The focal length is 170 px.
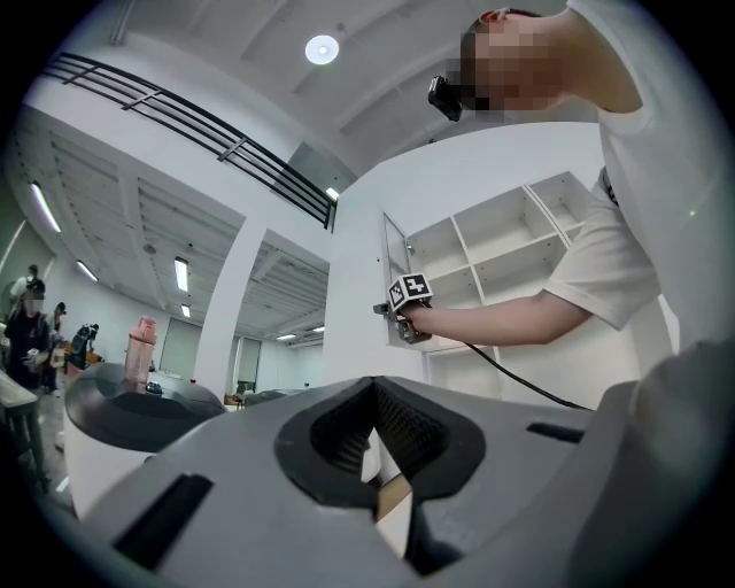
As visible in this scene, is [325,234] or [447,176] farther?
[325,234]

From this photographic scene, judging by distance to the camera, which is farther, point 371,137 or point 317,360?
point 317,360

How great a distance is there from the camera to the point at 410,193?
151.0cm

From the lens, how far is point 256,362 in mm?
5796

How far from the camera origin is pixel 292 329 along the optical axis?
15.479ft

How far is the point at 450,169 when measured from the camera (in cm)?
128.4

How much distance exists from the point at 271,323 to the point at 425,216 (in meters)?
5.080

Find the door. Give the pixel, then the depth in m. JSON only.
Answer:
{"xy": [394, 269], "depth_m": 0.683}

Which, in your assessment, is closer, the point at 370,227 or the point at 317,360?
the point at 370,227

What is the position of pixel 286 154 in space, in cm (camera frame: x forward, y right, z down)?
(256.0, -153.0, -257.7)

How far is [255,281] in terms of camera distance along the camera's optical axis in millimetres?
2423

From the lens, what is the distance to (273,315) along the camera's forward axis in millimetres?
4179

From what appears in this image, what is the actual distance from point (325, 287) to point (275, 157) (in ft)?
7.077

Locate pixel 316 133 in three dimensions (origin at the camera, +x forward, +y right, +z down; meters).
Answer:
(2.669, -1.039, -3.166)

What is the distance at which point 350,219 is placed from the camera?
2035 mm

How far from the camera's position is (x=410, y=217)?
1.397 m

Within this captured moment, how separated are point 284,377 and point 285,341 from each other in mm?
1426

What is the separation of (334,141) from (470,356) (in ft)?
14.547
